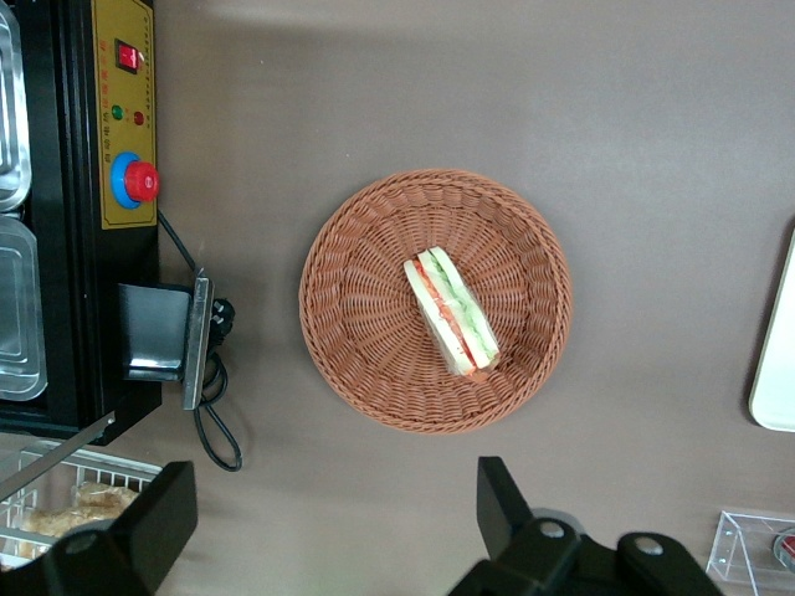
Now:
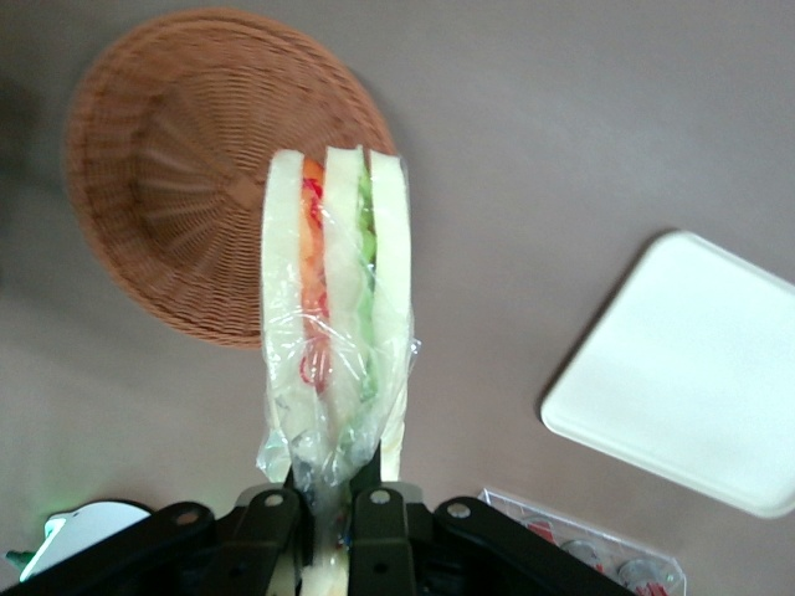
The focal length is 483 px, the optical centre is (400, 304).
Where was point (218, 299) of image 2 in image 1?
[430, 397]
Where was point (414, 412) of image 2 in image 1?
[625, 455]
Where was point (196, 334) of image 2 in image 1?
[425, 430]
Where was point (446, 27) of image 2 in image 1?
[551, 125]
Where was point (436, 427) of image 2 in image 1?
[651, 459]
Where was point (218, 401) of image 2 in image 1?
[444, 491]
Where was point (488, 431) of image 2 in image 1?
[704, 448]
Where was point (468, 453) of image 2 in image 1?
[692, 477]
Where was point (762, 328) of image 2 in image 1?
out of view
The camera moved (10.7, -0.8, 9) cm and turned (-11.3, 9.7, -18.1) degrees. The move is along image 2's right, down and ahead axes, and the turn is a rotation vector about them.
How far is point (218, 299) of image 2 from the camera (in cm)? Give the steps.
Same point in image 1: (430, 397)
Lens distortion: small
With the camera's turn undone = (430, 397) rotated by (11.3, -9.7, 18.1) degrees = (334, 294)
Shift in x = 334 - 218 = 116 px
Pixels from centre = 334 - 400 = -66 px
Depth = (focal length * move right - pixels from centre * move ahead) / shift = (483 * 10.7 - (-66) * 9) / 116 = (5168.1 - (-594)) / 116 = 5762.1 / 116 = 49.7 cm
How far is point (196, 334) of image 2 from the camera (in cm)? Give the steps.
Same point in image 1: (425, 430)
Lens distortion: small
With the camera's turn undone = (425, 430) rotated by (11.3, -9.7, 18.1) degrees = (320, 323)
Shift in x = 320 - 196 = 124 px
Pixels from centre = 320 - 400 = -80 px
Depth = (focal length * move right - pixels from centre * move ahead) / shift = (483 * 10.7 - (-80) * 9) / 124 = (5168.1 - (-720)) / 124 = 5888.1 / 124 = 47.5 cm
